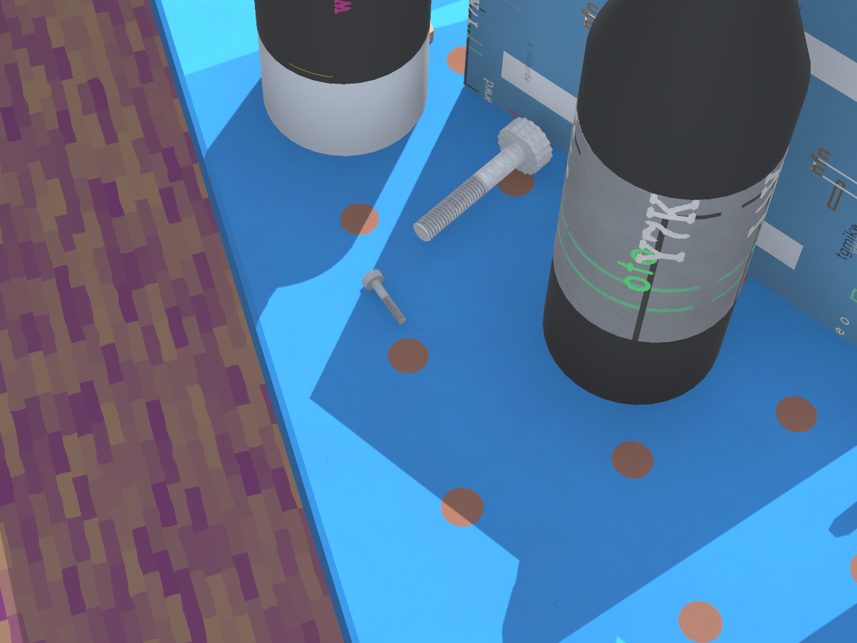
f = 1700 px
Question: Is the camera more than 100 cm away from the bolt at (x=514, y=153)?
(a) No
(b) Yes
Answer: (a) No

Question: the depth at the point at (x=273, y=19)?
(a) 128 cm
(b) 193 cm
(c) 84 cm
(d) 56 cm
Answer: (d) 56 cm

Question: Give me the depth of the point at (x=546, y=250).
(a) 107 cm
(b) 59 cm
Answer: (b) 59 cm

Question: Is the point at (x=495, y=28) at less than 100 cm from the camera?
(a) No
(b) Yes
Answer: (b) Yes

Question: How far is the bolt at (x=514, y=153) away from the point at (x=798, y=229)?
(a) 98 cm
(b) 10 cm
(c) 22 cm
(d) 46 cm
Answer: (b) 10 cm

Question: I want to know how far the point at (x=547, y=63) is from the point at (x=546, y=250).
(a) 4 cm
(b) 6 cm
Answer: (b) 6 cm

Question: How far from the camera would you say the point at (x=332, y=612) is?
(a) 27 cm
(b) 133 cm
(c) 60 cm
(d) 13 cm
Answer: (b) 133 cm

